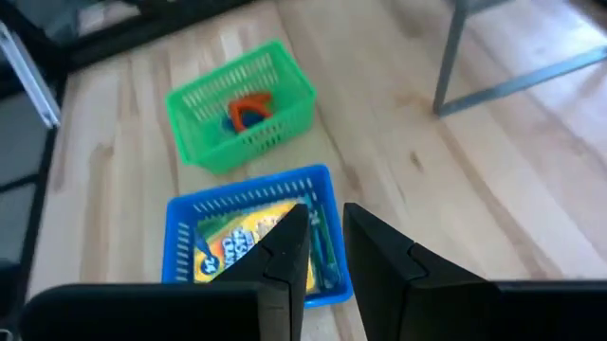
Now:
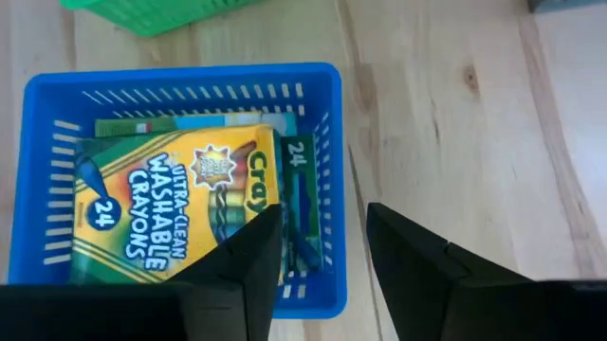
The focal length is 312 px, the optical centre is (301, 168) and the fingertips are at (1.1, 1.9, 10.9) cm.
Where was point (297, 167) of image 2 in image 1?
[315, 225]
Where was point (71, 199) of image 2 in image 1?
[191, 259]
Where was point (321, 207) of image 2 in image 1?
[332, 244]
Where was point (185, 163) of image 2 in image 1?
[251, 229]
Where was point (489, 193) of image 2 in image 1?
[446, 224]
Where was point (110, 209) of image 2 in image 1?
[213, 262]
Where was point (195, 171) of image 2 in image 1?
[258, 233]
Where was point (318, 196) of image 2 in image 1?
[330, 239]
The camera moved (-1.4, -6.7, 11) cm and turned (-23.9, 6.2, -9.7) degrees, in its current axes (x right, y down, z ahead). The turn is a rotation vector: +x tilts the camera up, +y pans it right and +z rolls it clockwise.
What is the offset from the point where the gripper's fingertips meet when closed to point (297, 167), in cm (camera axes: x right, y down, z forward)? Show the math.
Match in image 1: (315, 225)
Lens distortion: small
Without the rotation = (315, 225) rotated by (23.9, -6.2, 9.7) degrees = (282, 92)
Shift in y = 92 - 167 = -75 px
Pixels from centre = 92 - 168 = -76 px
Depth = (focal length * move down - pixels from centre * move ahead) / shift = (312 * (-6.7) - (-76) * 11) / (-75) = (-2090.4 - (-836)) / (-75) = -1254.4 / (-75) = 16.7 cm
Right of the camera = (x - centre x) * depth / focal length = (297 - 301) * 16.7 / 312 = -0.2 cm
Down from the camera = (y - centre y) * depth / focal length = (167 - 168) * 16.7 / 312 = -0.1 cm
Offset = (right, down, depth) - fingertips = (-0.2, -0.1, 16.7) - (1.1, 1.9, 10.9) = (-1.3, -2.0, 5.8) cm
Is that point where the fingertips would close? no
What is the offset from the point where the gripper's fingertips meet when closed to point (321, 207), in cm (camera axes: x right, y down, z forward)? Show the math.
Match in image 1: (332, 244)
Lens distortion: small
Without the rotation = (332, 244) rotated by (23.9, -6.2, 9.7) degrees = (296, 113)
Shift in y = 113 - 207 = -94 px
Pixels from centre = 113 - 168 = -55 px
Depth = (focal length * move down - pixels from centre * move ahead) / shift = (312 * (-6.7) - (-55) * 11) / (-94) = (-2090.4 - (-605)) / (-94) = -1485.4 / (-94) = 15.8 cm
Right of the camera = (x - centre x) * depth / focal length = (321 - 301) * 15.8 / 312 = 1.0 cm
Down from the camera = (y - centre y) * depth / focal length = (207 - 168) * 15.8 / 312 = 2.0 cm
Offset = (right, down, depth) - fingertips = (1.0, 2.0, 15.8) - (1.1, 1.9, 10.9) = (-0.1, 0.1, 4.9) cm
Is that point where the fingertips would close? no
